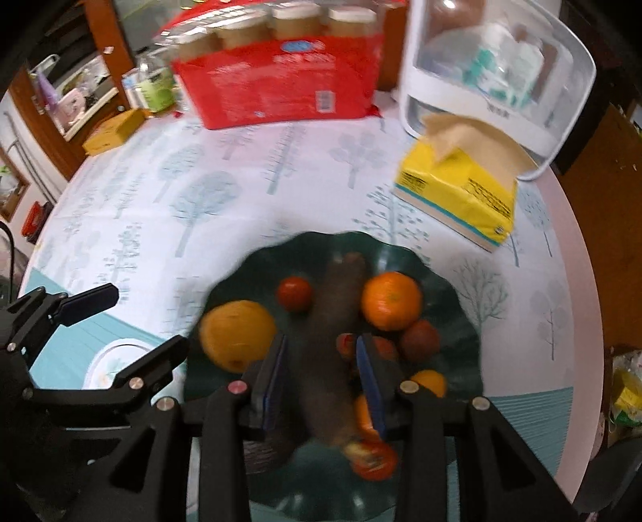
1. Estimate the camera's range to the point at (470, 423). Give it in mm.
Close to 55 mm.
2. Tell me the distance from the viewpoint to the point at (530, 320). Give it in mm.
192 mm or so.
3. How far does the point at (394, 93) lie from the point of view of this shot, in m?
About 0.348 m.
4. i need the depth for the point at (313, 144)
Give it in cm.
Estimated at 29.6 cm.
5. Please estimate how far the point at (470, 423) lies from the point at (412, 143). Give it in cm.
Straight line: 34.6 cm.
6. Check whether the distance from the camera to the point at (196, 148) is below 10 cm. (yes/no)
No.
